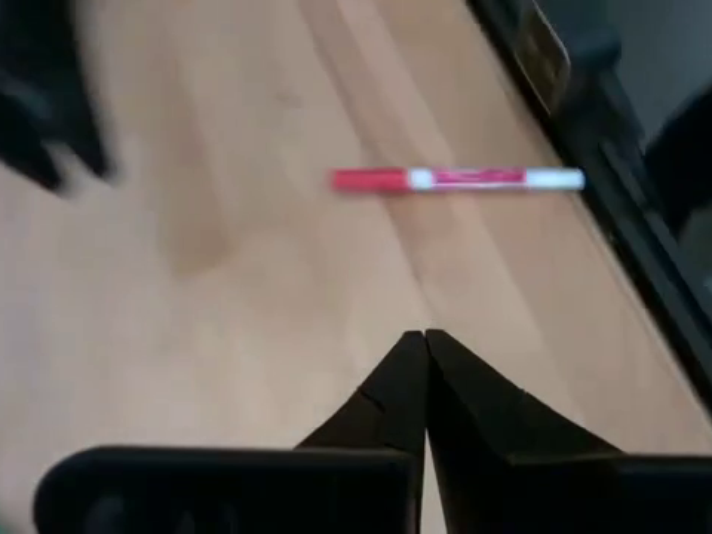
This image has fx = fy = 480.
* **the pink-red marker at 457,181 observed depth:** 0.27 m.
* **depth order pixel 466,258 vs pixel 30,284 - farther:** Pixel 30,284.
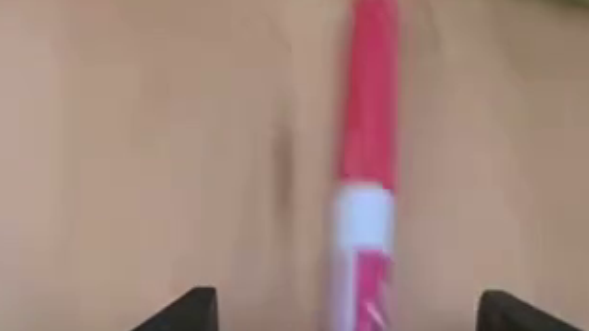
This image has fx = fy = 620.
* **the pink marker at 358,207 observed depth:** 0.12 m.
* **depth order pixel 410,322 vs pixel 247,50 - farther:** Pixel 247,50.
